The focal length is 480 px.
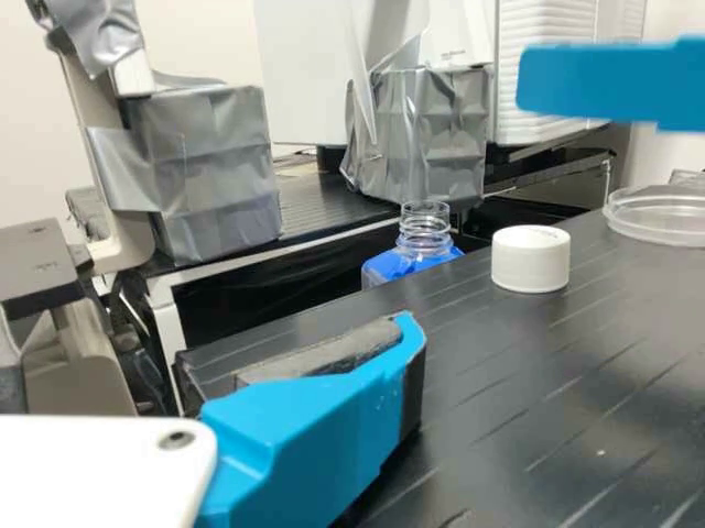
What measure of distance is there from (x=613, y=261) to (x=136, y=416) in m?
0.322

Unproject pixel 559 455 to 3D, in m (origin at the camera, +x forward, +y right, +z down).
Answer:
(0.146, 0.062, 0.058)

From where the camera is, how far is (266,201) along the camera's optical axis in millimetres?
356

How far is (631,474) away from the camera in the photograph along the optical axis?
5.44 inches

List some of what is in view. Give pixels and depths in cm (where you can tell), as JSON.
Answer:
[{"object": "white cap", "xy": [531, 259], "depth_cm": 25.2}, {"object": "small clear bottle", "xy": [420, 243]}]

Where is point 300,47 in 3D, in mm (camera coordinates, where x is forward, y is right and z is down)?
(604, -65, -271)

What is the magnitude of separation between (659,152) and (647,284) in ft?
1.639

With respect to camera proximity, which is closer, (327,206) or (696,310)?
(696,310)

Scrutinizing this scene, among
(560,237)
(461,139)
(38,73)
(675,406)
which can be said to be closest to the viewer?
(675,406)

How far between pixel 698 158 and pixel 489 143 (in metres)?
0.321

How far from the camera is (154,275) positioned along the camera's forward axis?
0.334 m

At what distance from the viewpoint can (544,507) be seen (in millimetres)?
130

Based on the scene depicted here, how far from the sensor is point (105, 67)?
27.1 centimetres

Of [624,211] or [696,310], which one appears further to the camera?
[624,211]

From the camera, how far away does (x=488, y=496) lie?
13.4 cm

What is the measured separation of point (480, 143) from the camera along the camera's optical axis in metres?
0.447

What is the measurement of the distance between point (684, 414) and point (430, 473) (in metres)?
0.089

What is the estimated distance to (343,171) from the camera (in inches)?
21.28
